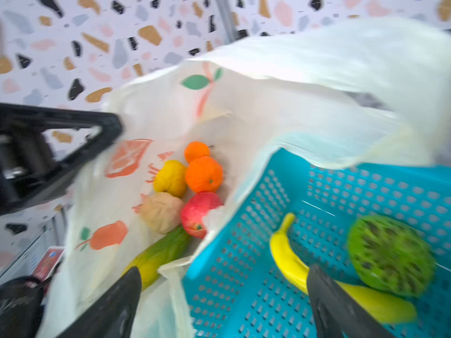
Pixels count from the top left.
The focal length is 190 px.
Please identify whether the yellow banana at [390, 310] or the orange round fruit at [204, 170] is closer to the gripper's fingertips. Return JSON.
Answer:
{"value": "yellow banana"}
With respect to the gripper's fingertips, which is farther: the green lumpy fruit at [383, 240] or the teal basket at [244, 300]? Return JSON.
Answer:
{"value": "teal basket"}
If the yellow fruit at [169, 182] moves right, does it get farther from the gripper? Return JSON.
Answer:
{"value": false}
